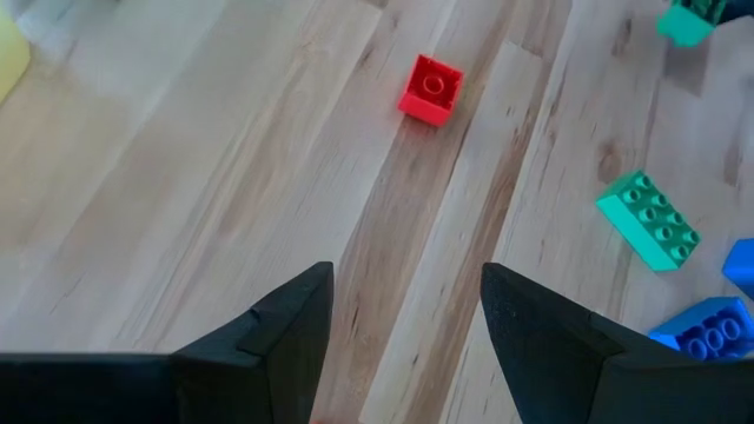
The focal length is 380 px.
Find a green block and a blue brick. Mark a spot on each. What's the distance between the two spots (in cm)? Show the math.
Green block: at (637, 207), depth: about 25.2 cm
Blue brick: at (710, 330), depth: about 24.0 cm
Offset across the image: about 8.7 cm
Depth offset = 25.2 - 24.0 = 1.2 cm
Straight-line distance = sqrt(offset across the image^2 + depth offset^2) = sqrt(8.7^2 + 1.2^2) = 8.8 cm
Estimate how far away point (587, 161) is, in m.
0.276
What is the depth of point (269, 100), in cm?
23.4
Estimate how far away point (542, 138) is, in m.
0.272
